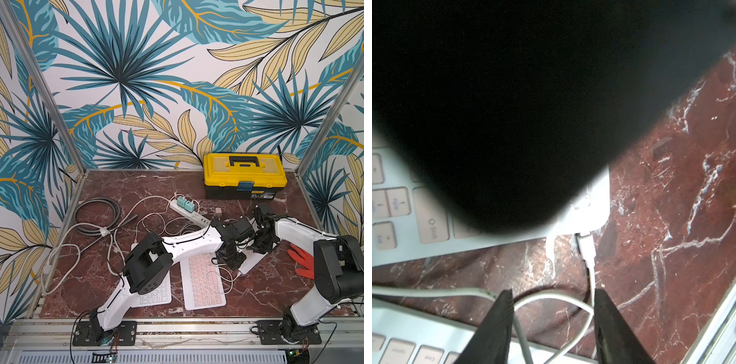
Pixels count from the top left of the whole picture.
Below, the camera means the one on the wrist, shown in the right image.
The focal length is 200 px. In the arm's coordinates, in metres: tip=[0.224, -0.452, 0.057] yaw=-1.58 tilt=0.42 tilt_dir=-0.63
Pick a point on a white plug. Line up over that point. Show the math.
White plug: at (586, 246)
Where the gripper would land: (537, 256)
Offset right in the image ≈ 0.035 m
Offset up in the image ≈ 0.002 m
Image right, in the arm's axes = (cos(yaw), sin(yaw)) = (cos(-1.58), sin(-1.58)) = (-0.009, -1.000)
Image up, in the arm's axes = (-sin(yaw), cos(yaw)) = (1.000, -0.009)
Move = offset right * image right + offset up * image up = 0.035 * (-0.009, -1.000) + 0.002 * (1.000, -0.009) = (0.002, -0.035) m
New position = tip + move = (0.224, -0.452) + (0.002, -0.035) = (0.226, -0.487) m
Length of the move = sqrt(0.002^2 + (-0.035)^2) = 0.035 m
Lined up already (within 0.02 m)? 0.035 >= 0.02, so no
